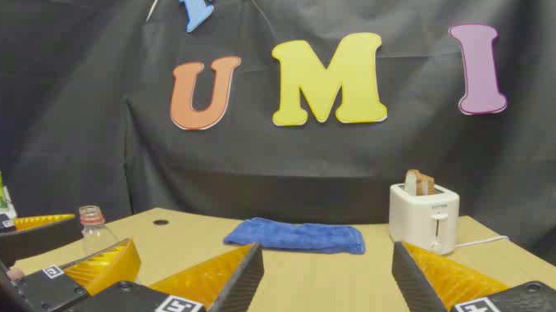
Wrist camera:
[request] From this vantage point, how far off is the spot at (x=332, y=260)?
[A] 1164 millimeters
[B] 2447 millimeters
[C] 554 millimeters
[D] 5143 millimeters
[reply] [C] 554 millimeters
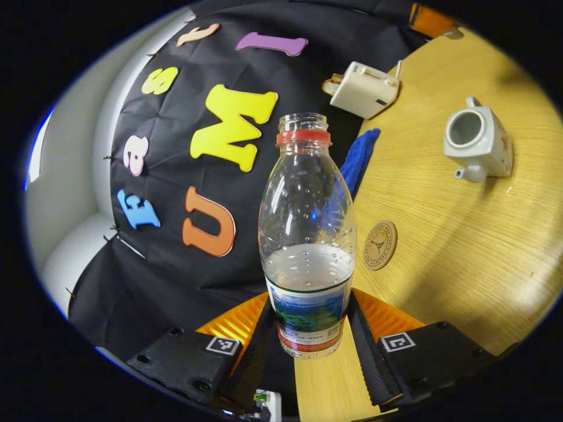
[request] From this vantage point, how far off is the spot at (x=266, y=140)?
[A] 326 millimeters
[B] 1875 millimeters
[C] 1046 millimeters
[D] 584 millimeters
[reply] [D] 584 millimeters
